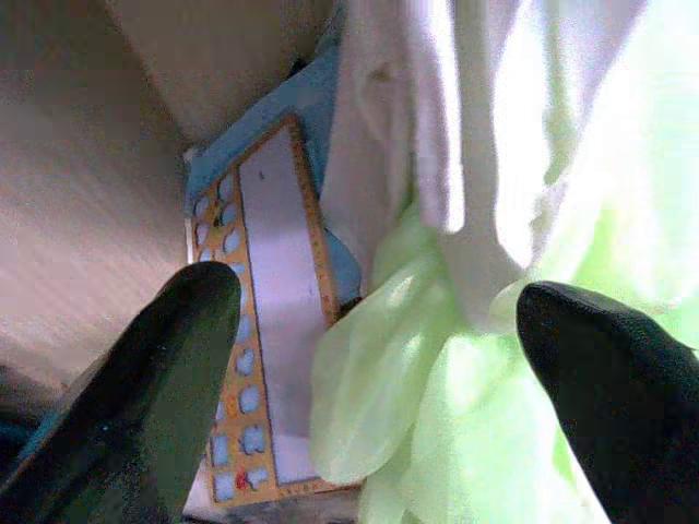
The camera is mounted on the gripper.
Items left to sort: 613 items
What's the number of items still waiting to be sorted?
There are 613 items left to sort.

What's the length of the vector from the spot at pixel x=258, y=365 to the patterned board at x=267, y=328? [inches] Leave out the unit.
1.5

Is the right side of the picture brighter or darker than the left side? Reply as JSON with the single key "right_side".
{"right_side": "brighter"}

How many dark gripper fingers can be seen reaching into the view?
There are two dark gripper fingers in view.

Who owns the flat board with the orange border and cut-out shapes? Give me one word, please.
Unknown

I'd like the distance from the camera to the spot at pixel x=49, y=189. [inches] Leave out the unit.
14.3

